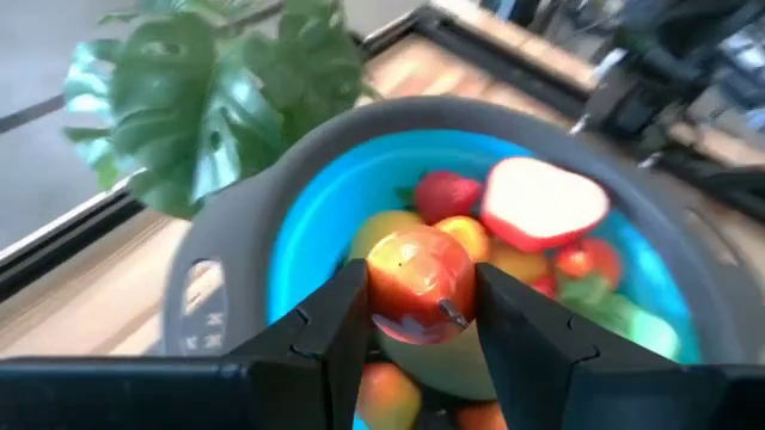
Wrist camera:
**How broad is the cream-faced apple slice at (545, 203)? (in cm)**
5.1 centimeters

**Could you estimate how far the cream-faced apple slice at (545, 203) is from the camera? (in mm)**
187 millimeters

